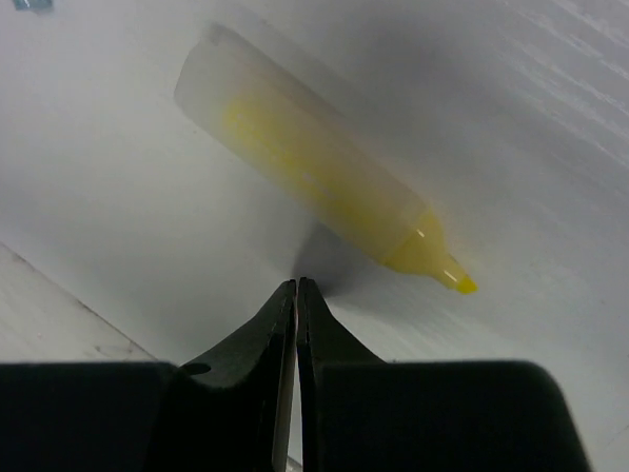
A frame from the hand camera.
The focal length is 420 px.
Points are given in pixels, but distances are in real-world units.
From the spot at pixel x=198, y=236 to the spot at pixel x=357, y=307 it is 6.7 cm.
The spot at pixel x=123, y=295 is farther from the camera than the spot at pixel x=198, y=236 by 3.9 cm.
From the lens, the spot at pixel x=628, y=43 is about 8.7 cm away.
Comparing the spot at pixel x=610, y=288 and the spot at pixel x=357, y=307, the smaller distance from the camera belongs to the spot at pixel x=610, y=288.
